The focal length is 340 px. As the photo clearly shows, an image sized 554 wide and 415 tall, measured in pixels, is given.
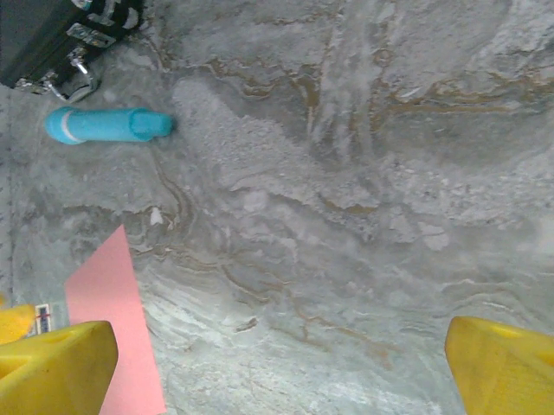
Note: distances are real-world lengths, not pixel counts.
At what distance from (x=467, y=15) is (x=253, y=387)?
264 mm

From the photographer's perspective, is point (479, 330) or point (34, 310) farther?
point (34, 310)

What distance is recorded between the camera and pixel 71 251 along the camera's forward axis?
1.536ft

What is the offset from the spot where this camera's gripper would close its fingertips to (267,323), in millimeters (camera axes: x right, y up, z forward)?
(-8, -47, 145)

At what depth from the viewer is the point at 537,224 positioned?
0.470ft

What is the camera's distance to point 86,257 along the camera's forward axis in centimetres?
43.6

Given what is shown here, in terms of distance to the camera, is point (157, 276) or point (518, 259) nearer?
point (518, 259)

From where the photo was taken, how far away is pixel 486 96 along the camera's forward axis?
0.156 m

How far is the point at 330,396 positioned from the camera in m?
0.205

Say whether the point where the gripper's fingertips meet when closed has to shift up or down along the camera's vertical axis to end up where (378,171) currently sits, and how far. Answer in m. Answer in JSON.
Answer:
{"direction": "up", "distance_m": 0.056}

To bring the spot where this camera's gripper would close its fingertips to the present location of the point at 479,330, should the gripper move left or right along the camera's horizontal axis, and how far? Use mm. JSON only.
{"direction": "right", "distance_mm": 47}

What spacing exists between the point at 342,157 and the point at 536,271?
4.33 inches

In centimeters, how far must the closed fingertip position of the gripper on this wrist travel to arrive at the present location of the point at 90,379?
4.9

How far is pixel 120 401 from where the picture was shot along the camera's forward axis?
0.372m

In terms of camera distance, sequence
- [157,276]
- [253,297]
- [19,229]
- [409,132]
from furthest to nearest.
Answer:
[19,229]
[157,276]
[253,297]
[409,132]

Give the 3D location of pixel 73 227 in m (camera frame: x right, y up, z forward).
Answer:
(-0.286, -0.028, 0.467)

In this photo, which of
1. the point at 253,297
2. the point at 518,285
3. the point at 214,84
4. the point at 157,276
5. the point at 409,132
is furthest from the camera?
the point at 157,276

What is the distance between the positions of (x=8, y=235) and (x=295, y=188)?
727 mm

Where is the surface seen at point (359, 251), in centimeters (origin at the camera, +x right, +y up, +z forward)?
(4.7, -2.5, 19.5)

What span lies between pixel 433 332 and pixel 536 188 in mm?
82

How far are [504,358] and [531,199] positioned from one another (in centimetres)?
10.2

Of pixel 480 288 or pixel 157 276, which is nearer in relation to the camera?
pixel 480 288

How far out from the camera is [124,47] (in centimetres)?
38.2

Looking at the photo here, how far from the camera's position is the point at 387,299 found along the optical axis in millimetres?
184

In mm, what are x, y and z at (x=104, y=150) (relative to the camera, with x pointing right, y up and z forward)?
(-212, 69, 409)

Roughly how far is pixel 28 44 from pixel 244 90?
0.318 metres

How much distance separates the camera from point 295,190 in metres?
0.225
